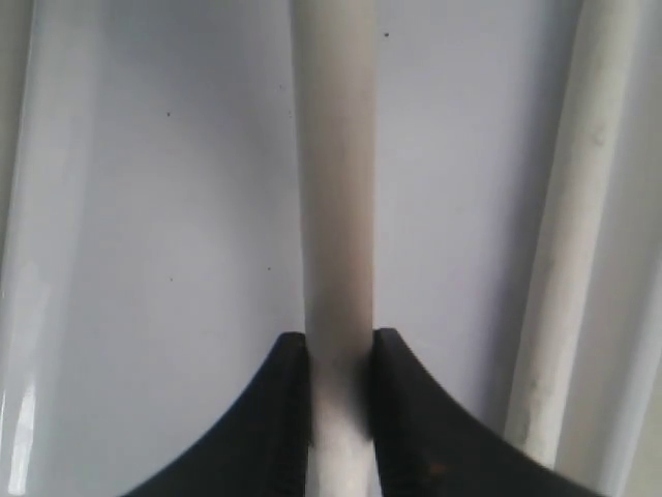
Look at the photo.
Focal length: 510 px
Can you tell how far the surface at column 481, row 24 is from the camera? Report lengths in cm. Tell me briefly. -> 13.6 centimetres.
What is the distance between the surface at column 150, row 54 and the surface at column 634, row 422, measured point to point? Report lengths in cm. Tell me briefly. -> Looks like 17.4 centimetres.
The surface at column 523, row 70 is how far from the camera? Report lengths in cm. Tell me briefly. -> 13.6 centimetres from the camera.
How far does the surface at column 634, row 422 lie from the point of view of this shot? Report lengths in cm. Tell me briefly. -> Somewhere near 14.2 centimetres.
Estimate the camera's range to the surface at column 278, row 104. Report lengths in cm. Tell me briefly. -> Depth: 14.9 centimetres.
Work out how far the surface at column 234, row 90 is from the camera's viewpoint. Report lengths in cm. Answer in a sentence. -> I'd estimate 15.1 centimetres.
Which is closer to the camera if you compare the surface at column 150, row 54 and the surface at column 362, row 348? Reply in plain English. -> The surface at column 362, row 348, by the look of it.
